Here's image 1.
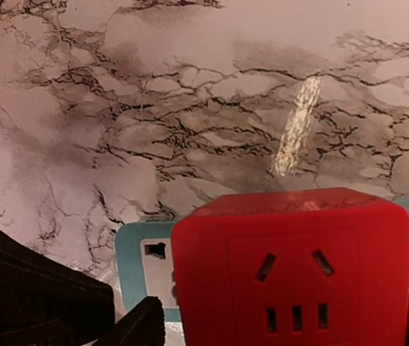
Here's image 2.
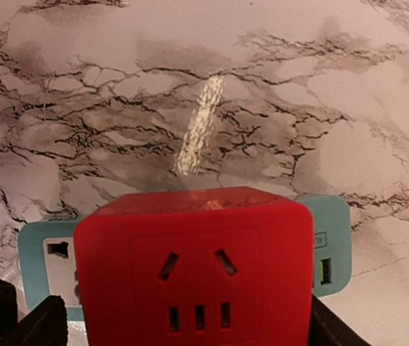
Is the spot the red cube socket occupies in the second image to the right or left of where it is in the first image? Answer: Left
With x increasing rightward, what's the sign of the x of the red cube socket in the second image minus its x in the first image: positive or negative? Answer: Negative
